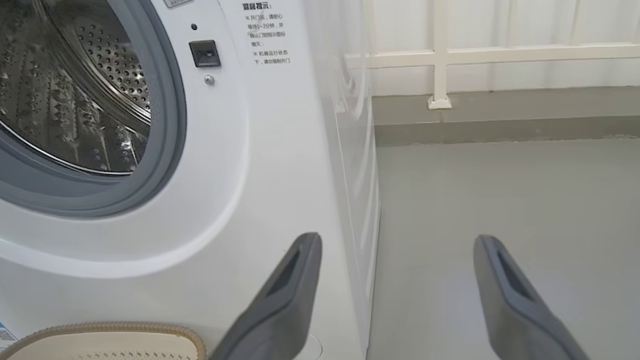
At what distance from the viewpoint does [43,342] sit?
550 millimetres

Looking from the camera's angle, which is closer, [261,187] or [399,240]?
[261,187]

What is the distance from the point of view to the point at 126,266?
0.497m

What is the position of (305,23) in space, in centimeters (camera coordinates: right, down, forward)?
(-1.0, -11.6, 29.4)

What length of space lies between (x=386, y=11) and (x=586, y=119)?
2.083 ft

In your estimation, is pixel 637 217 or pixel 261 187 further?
pixel 637 217

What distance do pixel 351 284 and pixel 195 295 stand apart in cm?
18.7

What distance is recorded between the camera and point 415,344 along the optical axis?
0.563 m

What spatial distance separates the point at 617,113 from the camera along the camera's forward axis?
952 millimetres

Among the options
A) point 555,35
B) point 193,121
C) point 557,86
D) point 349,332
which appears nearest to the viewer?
point 193,121

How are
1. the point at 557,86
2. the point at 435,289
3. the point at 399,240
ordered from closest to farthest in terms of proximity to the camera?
the point at 435,289
the point at 399,240
the point at 557,86

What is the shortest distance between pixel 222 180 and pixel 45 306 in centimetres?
34.0

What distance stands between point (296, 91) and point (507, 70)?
1.042m

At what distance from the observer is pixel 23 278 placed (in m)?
0.525

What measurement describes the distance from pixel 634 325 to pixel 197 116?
65.0 centimetres

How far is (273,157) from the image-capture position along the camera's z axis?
36.1cm

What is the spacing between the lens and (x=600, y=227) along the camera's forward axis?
690mm

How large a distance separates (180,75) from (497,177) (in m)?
0.776

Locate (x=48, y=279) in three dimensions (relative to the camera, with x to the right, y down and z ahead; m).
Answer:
(-0.326, 0.121, 0.517)

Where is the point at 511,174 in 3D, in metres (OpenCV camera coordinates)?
(0.471, -0.012, 0.900)

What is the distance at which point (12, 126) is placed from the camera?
0.516 m

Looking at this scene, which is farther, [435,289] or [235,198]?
[435,289]

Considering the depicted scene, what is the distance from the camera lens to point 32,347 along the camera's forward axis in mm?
544
